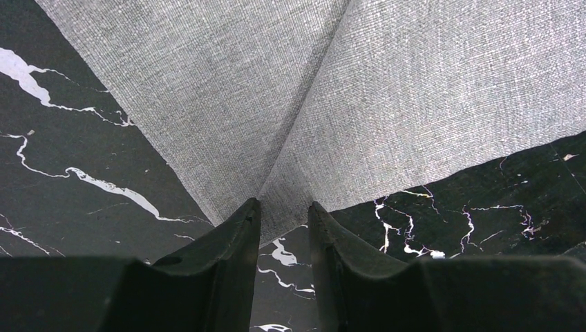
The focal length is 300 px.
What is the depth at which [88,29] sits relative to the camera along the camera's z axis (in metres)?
0.104

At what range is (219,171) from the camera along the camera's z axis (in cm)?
14.4

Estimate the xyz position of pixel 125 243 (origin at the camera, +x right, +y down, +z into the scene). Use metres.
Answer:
(-0.094, 0.043, 0.172)

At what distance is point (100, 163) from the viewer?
0.141 metres

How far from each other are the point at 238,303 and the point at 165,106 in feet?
0.274

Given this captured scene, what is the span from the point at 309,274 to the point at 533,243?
0.548 feet

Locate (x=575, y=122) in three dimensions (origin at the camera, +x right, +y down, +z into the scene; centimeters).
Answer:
(12.9, -2.1, 13.3)

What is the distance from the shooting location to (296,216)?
156 mm

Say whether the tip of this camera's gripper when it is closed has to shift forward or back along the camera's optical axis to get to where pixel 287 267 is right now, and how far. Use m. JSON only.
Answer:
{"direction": "forward", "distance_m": 0.052}

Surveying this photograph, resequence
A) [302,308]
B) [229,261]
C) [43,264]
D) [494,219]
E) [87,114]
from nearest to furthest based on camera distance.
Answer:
[43,264], [229,261], [87,114], [494,219], [302,308]

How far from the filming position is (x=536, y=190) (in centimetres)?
18.6

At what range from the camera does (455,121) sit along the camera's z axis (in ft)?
0.435

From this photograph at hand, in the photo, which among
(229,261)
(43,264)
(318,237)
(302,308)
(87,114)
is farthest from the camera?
(302,308)

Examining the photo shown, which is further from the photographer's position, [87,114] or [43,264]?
[87,114]

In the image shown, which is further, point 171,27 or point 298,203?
point 298,203

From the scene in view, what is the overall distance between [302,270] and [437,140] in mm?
122

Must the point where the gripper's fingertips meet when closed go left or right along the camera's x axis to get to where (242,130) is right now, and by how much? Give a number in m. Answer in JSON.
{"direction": "left", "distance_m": 0.018}

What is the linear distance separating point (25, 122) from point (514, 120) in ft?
0.701

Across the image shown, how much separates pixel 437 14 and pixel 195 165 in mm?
118

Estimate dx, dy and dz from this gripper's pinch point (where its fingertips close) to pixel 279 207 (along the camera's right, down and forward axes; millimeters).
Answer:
(-2, 2, 4)

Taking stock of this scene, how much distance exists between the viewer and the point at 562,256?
232 mm

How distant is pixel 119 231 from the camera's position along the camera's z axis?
0.166 metres

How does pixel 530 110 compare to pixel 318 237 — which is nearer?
pixel 318 237

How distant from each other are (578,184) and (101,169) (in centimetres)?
27.8

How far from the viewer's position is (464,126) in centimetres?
13.4

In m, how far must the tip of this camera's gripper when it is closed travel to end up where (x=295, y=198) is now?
0.007

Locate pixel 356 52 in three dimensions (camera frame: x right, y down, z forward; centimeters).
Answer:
(2.7, -4.5, 11.6)
